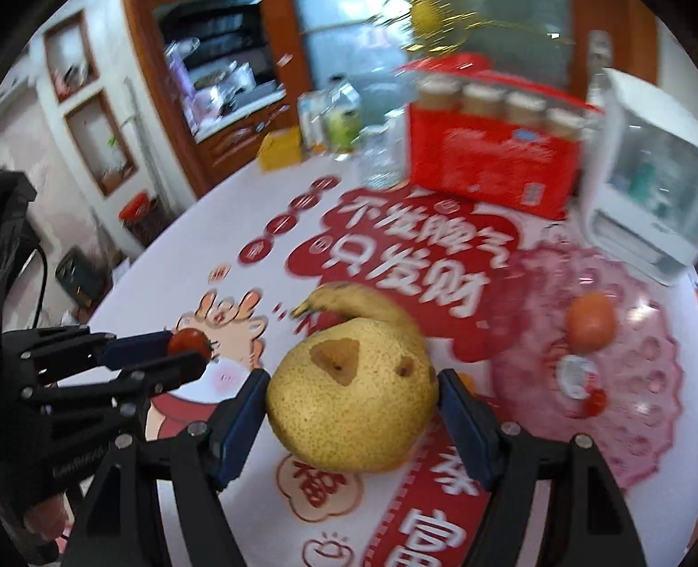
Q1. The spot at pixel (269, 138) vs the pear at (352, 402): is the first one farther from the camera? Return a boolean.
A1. True

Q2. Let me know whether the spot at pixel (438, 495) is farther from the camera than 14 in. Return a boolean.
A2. False

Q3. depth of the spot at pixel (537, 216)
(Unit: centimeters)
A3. 38.4 cm.

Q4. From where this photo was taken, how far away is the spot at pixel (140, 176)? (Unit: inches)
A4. 44.2 in.

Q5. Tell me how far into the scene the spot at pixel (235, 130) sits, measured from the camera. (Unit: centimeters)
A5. 129.6 cm.

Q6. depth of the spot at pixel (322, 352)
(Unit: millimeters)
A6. 105 mm.

